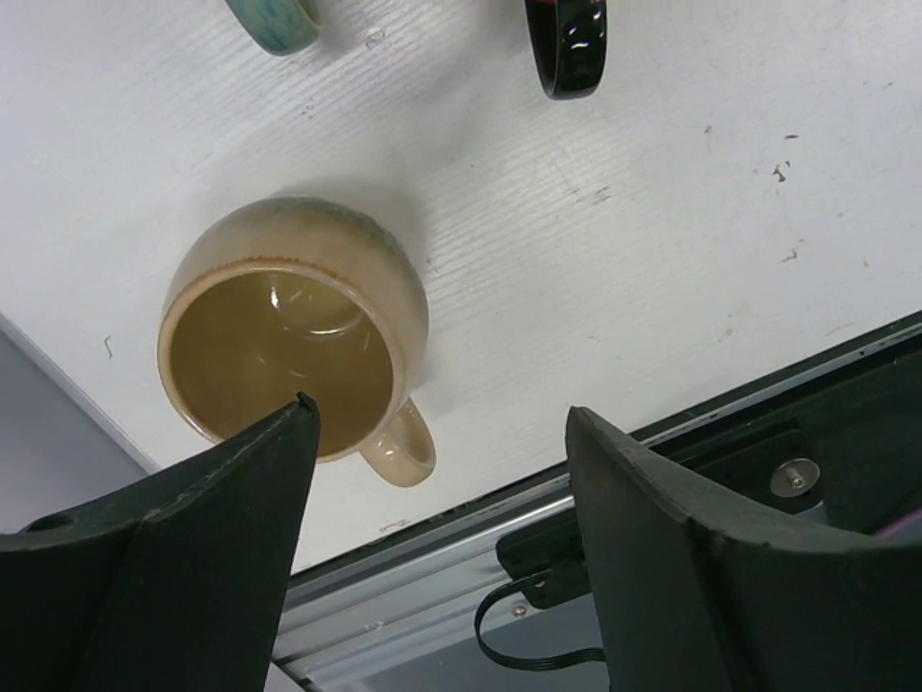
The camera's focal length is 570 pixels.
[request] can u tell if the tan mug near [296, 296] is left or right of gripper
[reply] left
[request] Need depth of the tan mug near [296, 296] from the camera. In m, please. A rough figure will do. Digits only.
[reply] 0.27
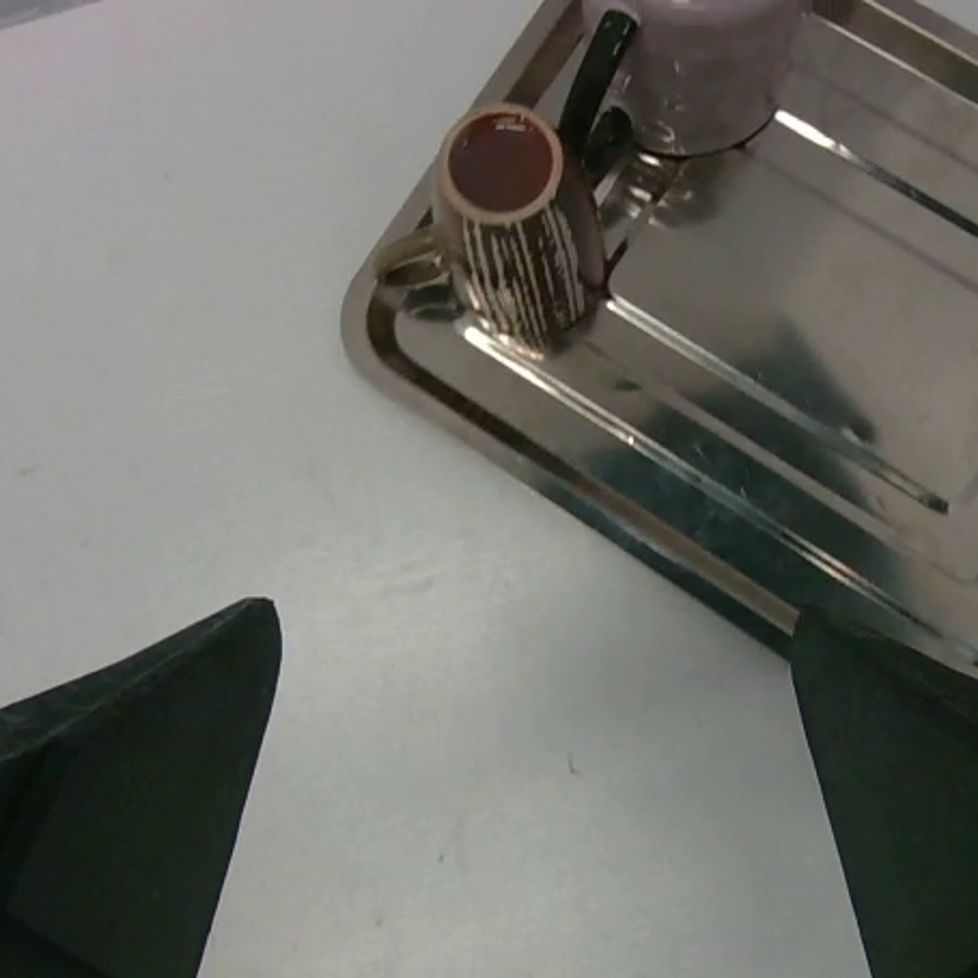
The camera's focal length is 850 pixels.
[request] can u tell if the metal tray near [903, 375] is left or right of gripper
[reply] right
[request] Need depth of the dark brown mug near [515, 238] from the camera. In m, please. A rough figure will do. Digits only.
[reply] 0.28
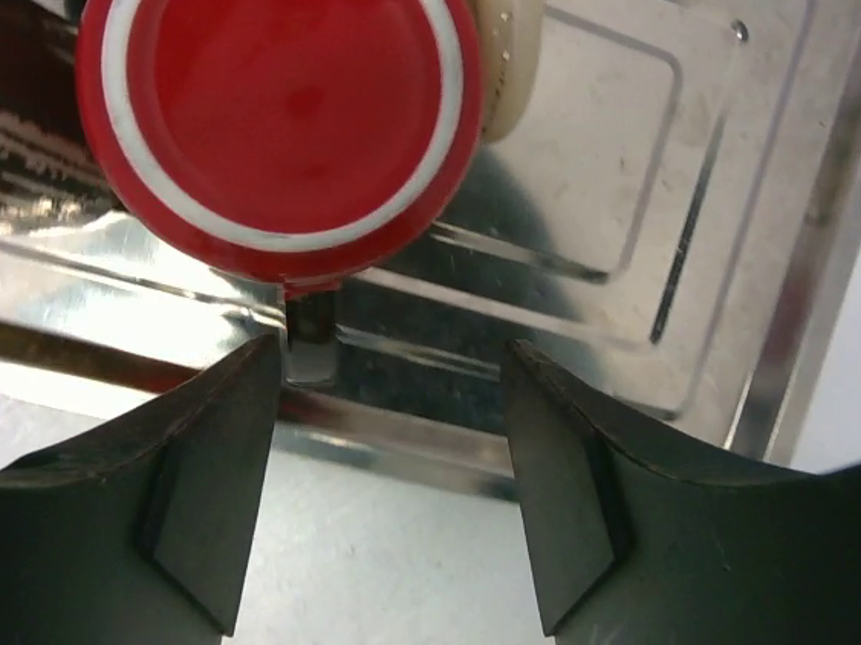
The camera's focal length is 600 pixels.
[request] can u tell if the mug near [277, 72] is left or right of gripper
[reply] left
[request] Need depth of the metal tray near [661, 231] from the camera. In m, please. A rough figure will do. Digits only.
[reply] 0.23
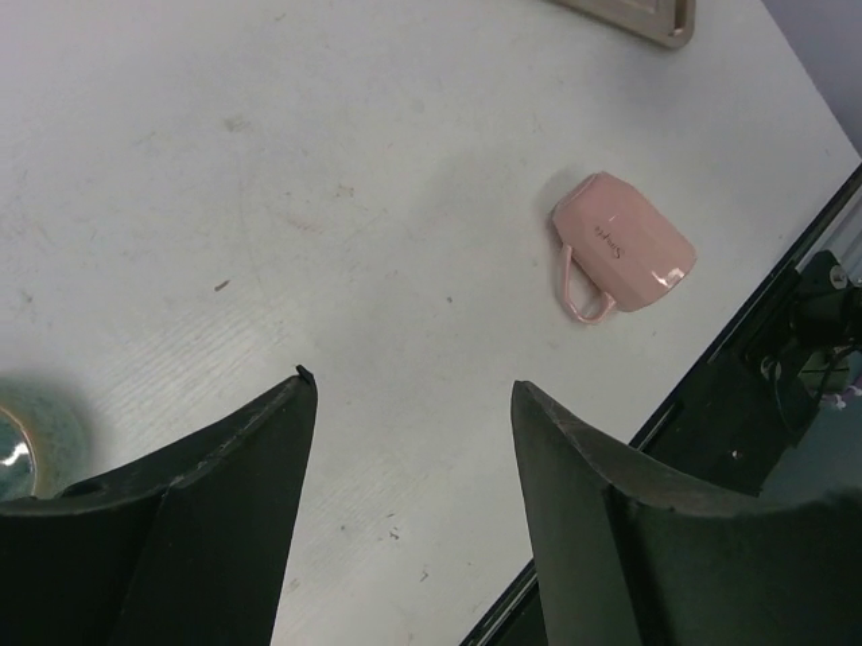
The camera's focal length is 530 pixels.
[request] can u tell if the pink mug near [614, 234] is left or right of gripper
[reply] right
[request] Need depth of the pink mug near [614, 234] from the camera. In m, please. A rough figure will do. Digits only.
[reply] 0.45
